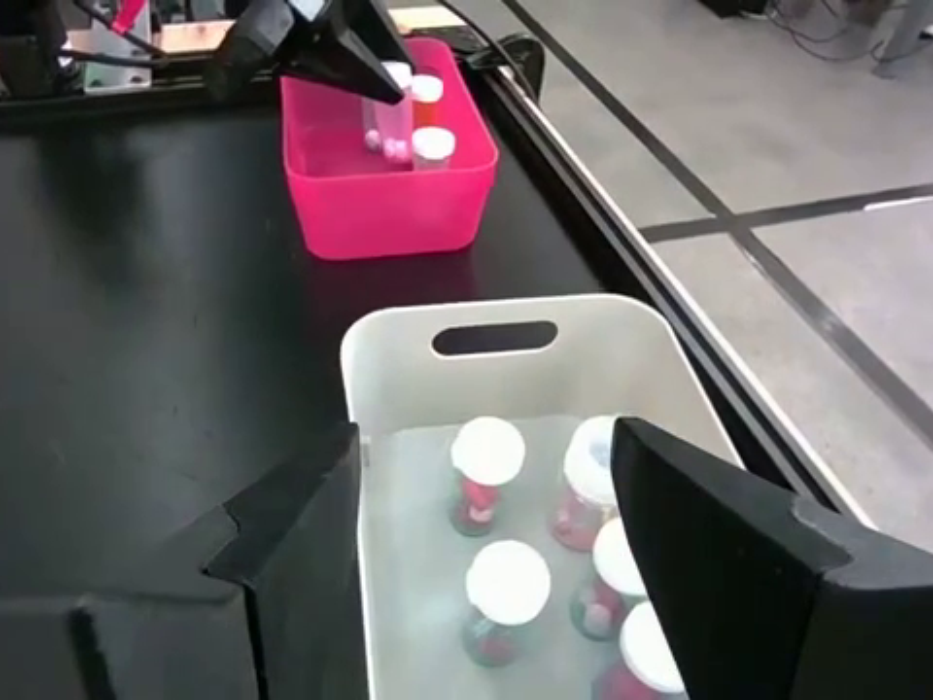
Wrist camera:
gripper has to go left to reach the white bin @ column 403, row 389?
Options: Yes | No
-> Yes
Tell me how far into the scene the white bin @ column 403, row 389 sits, measured from the camera.
Options: 426 millimetres | 297 millimetres
-> 297 millimetres
